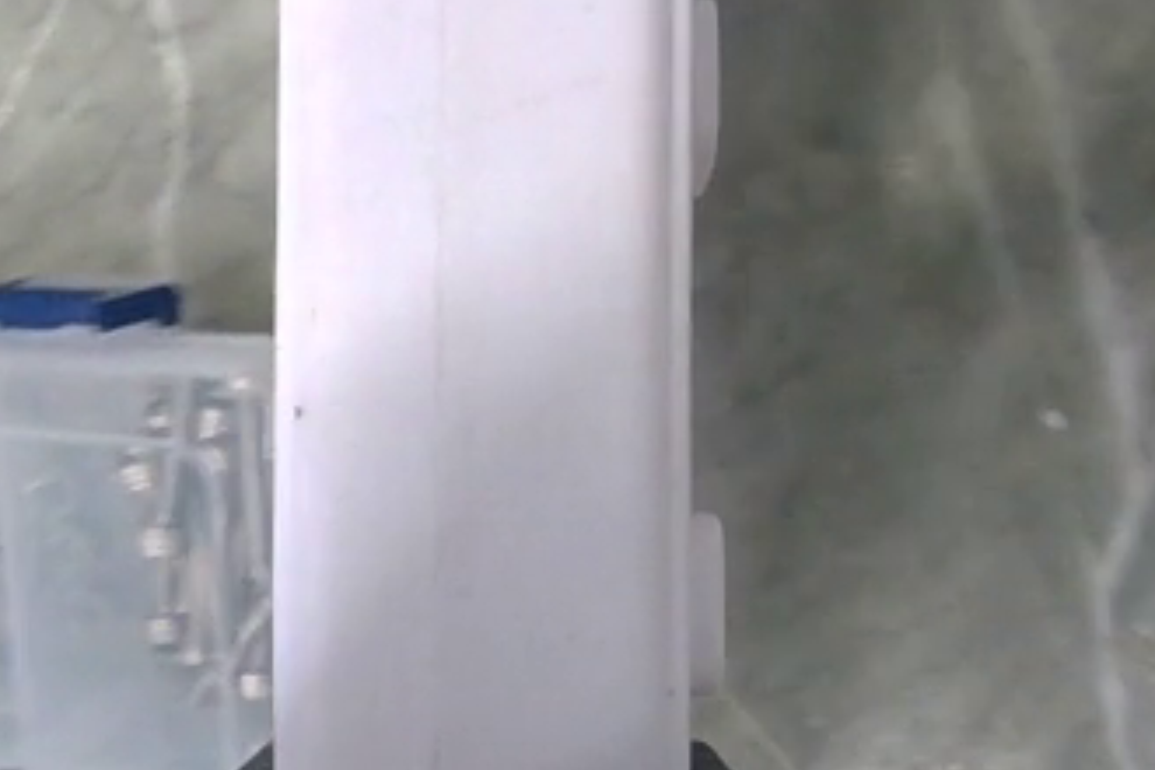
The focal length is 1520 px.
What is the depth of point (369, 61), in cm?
10.5
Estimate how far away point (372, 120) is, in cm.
10.5
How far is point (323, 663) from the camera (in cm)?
10.6
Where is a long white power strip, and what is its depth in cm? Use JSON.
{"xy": [488, 134], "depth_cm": 10.5}
